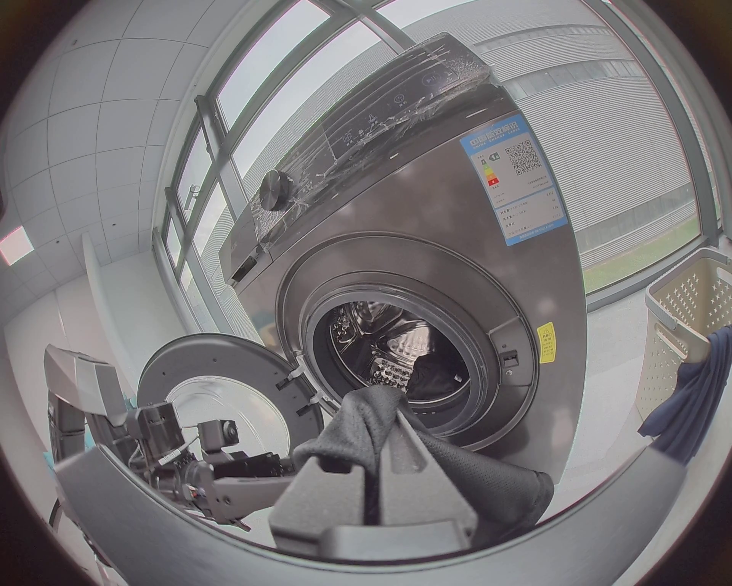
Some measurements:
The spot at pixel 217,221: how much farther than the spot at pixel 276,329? 124 centimeters.
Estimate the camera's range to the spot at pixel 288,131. 101 centimeters.
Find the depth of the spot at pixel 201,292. 214 centimeters.
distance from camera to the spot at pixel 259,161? 119 centimeters.
